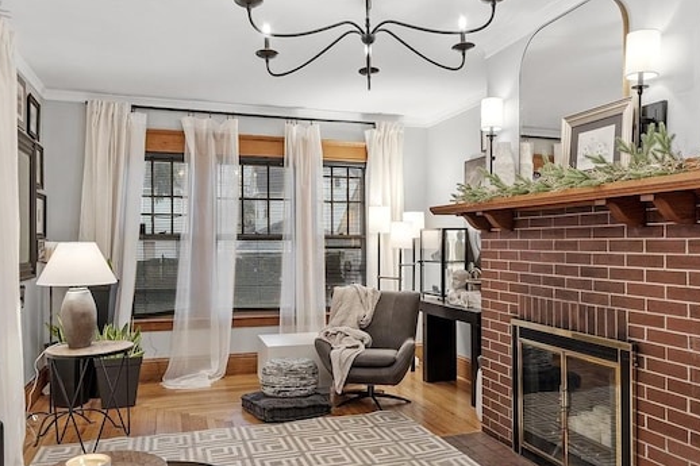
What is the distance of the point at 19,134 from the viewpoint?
14.6 ft

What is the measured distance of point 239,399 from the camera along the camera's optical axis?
5048 mm

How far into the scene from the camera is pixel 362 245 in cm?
655

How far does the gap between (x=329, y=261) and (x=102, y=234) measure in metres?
2.25

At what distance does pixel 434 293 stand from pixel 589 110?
9.62 feet

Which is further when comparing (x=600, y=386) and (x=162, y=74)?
(x=162, y=74)

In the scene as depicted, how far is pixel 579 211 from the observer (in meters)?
3.10

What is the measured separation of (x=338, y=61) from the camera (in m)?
4.57

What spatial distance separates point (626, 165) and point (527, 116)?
104cm

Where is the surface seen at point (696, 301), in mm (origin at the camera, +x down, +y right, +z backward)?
(273, 1374, -2411)

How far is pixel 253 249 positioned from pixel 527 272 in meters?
3.40

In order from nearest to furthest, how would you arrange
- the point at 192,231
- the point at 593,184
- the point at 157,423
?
the point at 593,184, the point at 157,423, the point at 192,231

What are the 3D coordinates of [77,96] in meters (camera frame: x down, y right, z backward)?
(-1.24, -2.48, -5.56)

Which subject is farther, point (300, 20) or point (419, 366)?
point (419, 366)

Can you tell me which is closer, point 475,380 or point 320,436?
point 320,436

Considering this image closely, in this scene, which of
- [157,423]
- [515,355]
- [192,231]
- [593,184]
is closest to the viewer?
[593,184]

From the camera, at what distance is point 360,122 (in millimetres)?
6423

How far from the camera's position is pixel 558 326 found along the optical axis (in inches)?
128

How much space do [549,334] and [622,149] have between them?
1.16m

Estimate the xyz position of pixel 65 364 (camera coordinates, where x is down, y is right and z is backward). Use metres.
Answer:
(1.00, -2.18, -4.65)

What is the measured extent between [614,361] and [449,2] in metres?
2.13

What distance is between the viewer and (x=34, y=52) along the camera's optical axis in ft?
14.4

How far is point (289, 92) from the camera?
5.50 metres
